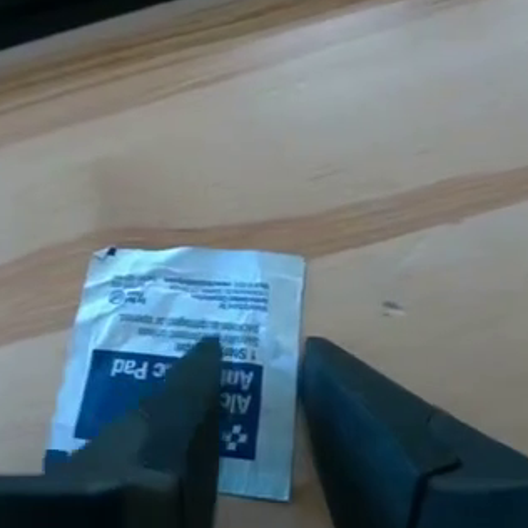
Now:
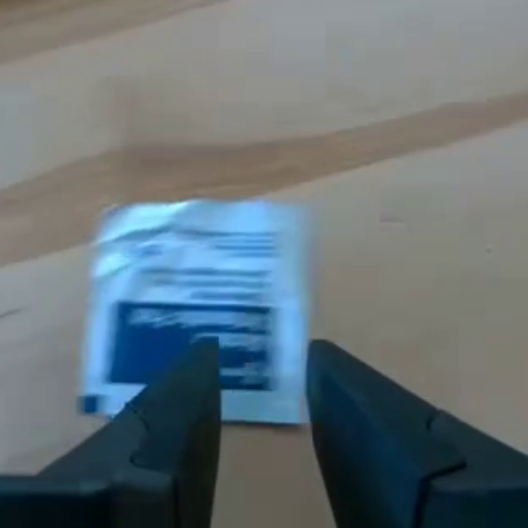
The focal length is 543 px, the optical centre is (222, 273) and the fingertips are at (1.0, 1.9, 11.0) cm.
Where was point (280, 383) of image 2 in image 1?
[270, 453]
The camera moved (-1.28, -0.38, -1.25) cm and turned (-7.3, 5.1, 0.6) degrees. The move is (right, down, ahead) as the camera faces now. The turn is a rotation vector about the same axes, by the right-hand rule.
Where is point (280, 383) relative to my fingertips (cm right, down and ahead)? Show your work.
In image 1: (270, 453)
Lens distortion: small
Without the rotation = (270, 453) rotated by (7.3, -5.1, -0.6) degrees = (222, 378)
Parallax in x = 222 − 280 = -58 px
Pixels from centre = 222 − 222 = 0 px
Depth = (focal length × move right − pixels from centre × move ahead) ÷ parallax = (543 × (-1.28) − 0 × (-1.25)) ÷ (-58) = (-695.04 − 0) ÷ (-58) = -695.04 ÷ (-58) = 12.0 cm
Right of the camera = (x − centre x) × depth ÷ focal length = (280 − 222) × 12.0 ÷ 543 = 1.3 cm
Down from the camera = (y − centre y) × depth ÷ focal length = (383 − 273) × 12.0 ÷ 543 = 2.4 cm
Offset = (right, down, depth) − fingertips = (1.3, 2.4, 12.0) − (1.0, 1.9, 11.0) = (0.3, 0.5, 1.0) cm
Between the fingers? maybe
